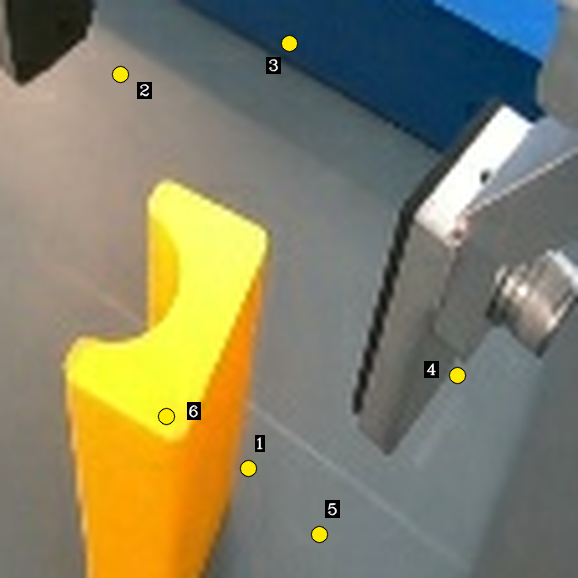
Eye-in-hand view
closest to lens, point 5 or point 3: point 5
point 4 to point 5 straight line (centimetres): 7.3
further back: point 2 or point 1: point 2
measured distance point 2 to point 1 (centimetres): 15.4
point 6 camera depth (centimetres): 16.2
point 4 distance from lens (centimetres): 30.3
